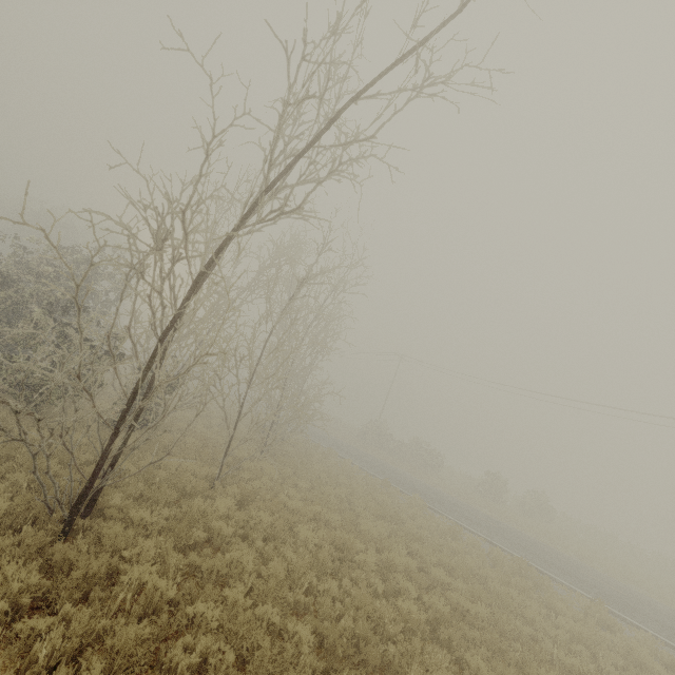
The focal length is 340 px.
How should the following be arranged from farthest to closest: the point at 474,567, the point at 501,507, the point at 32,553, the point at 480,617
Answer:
the point at 501,507 > the point at 474,567 > the point at 480,617 > the point at 32,553

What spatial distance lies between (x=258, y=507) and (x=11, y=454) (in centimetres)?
618

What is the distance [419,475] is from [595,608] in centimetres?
1956

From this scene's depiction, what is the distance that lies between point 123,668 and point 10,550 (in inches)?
118

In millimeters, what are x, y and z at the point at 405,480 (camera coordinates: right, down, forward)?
(4913, 10321, 24375)

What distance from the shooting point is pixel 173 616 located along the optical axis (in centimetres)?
497

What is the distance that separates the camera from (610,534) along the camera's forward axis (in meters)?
29.1

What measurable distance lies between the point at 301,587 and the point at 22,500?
216 inches

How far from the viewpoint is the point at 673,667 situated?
963 cm

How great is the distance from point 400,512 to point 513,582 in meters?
5.82

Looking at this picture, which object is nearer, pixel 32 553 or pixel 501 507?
pixel 32 553

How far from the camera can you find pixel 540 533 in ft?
74.6

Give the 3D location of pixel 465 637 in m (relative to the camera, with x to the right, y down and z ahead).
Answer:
(2.83, 6.63, 7.46)

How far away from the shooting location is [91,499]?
21.9 feet

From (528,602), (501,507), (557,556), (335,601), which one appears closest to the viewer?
(335,601)

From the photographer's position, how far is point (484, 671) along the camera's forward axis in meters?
6.18

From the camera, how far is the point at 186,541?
720 centimetres

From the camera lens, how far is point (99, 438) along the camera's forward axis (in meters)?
6.94

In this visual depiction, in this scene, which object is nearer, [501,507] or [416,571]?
[416,571]

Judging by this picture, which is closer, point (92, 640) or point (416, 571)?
point (92, 640)

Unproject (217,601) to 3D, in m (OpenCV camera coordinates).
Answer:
(-1.93, 4.26, 5.44)

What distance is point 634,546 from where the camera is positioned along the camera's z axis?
28906 mm
